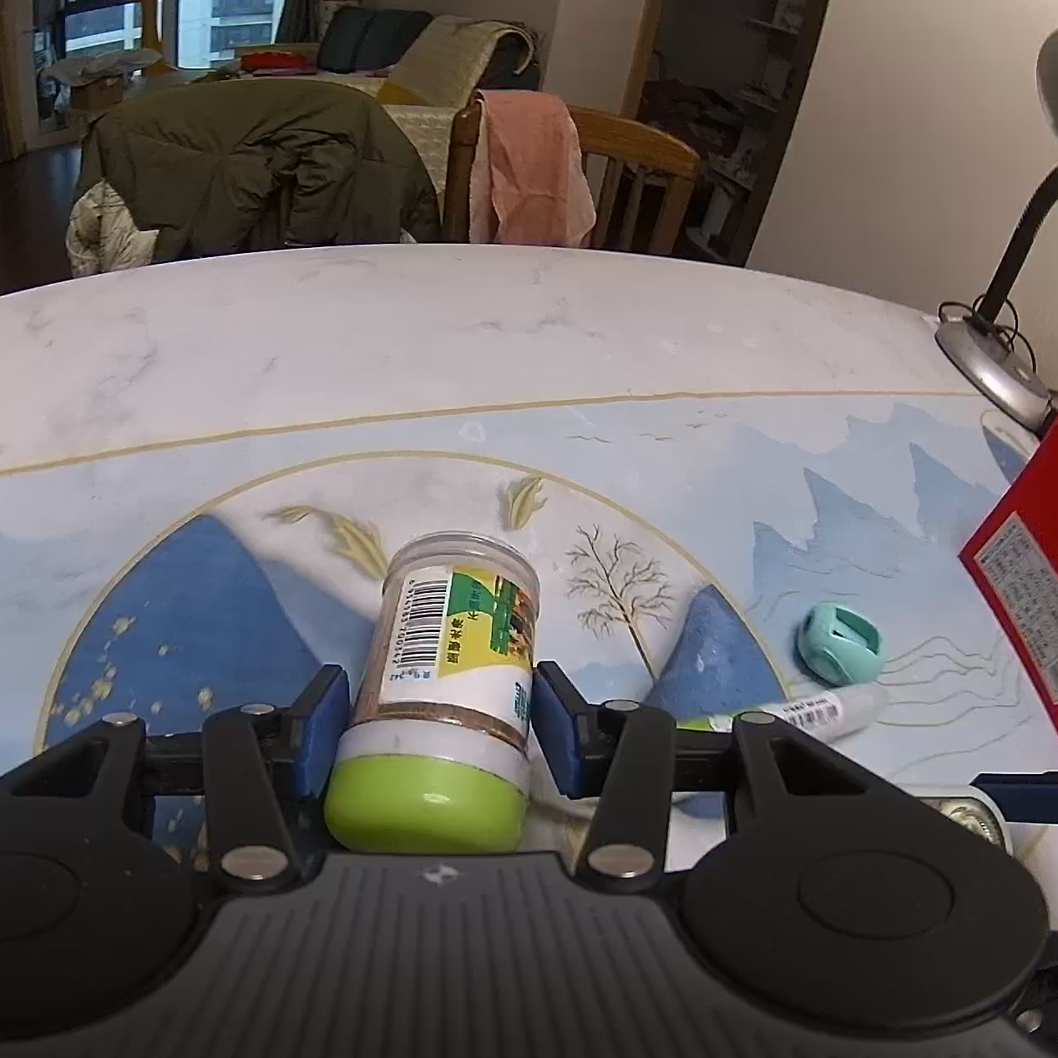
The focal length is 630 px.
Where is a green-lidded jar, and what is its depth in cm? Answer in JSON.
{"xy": [428, 773], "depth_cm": 11.6}
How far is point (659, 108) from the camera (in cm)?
291.7
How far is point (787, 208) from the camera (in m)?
0.904
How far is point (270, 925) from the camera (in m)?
0.050
